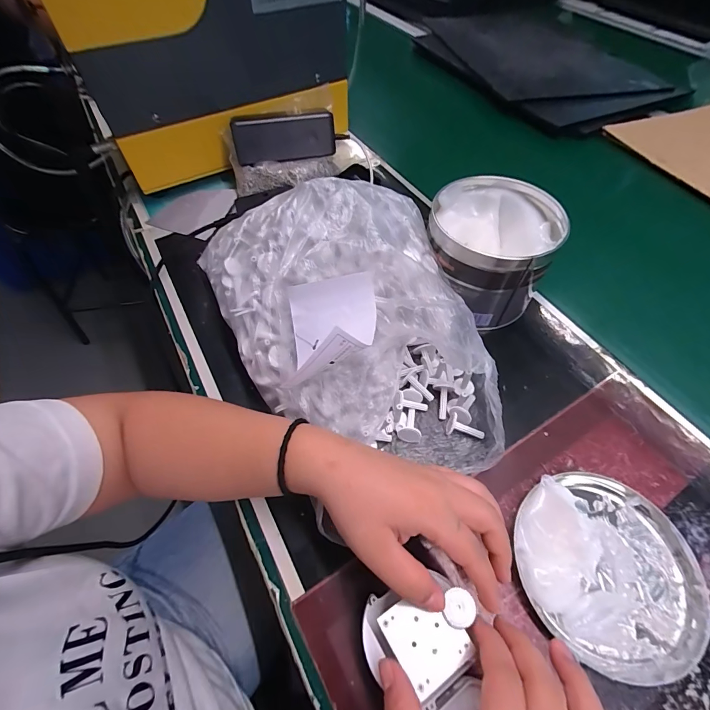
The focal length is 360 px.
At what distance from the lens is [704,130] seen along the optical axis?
0.656 meters

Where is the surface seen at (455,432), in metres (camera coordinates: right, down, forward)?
(0.091, 0.070, 0.328)

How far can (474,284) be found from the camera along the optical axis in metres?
0.350

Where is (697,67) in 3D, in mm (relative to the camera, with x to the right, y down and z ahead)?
(864, -725, 905)

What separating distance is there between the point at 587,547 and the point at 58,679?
0.329 meters

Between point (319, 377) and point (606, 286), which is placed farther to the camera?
point (606, 286)

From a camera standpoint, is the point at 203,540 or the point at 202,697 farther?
the point at 203,540

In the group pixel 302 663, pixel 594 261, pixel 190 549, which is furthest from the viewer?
pixel 594 261

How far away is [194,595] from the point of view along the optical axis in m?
0.391

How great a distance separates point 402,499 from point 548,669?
0.361 feet

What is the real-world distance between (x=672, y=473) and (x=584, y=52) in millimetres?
1012

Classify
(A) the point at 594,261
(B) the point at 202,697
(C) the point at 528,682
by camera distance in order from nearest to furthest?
(C) the point at 528,682, (B) the point at 202,697, (A) the point at 594,261

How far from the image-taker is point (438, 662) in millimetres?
207

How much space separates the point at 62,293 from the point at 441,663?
1.487 m

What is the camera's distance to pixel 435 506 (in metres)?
0.215

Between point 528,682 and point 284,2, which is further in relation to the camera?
point 284,2

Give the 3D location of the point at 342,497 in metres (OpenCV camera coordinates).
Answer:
(-0.008, 0.085, 0.214)

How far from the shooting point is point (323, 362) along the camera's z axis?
0.895 feet

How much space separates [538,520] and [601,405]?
0.471 feet

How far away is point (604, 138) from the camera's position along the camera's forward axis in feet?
2.087

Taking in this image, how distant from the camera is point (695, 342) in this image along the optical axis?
2.244 feet

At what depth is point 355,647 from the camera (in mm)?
242

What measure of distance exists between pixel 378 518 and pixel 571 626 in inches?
6.58
